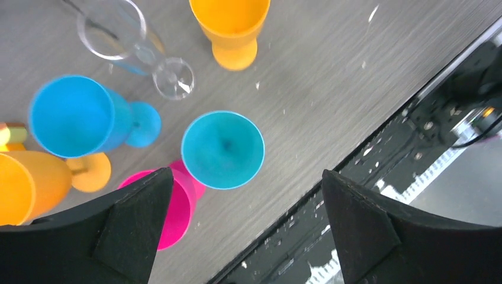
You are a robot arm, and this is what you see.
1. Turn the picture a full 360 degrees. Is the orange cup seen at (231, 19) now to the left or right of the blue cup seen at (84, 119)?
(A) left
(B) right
(B)
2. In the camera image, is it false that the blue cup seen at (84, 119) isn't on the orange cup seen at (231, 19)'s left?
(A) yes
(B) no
(A)
